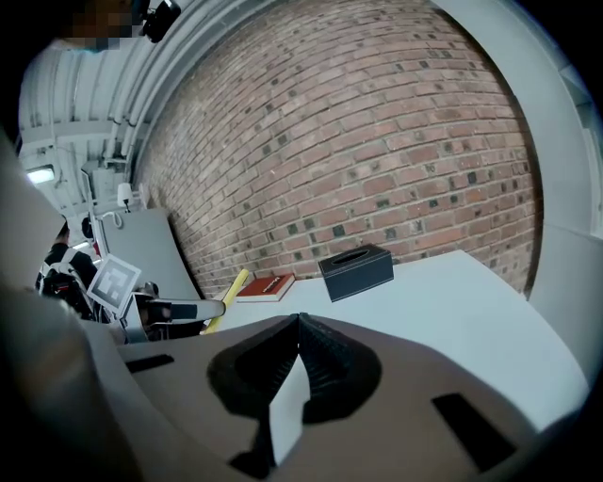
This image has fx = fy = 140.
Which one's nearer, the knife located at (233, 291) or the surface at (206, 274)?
the knife located at (233, 291)
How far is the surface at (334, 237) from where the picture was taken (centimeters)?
51.9 cm
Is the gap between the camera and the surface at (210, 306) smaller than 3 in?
no
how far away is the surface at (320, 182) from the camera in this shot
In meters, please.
0.477 m
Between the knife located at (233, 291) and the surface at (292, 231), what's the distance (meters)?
0.391 m
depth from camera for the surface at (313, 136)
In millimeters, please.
433 mm
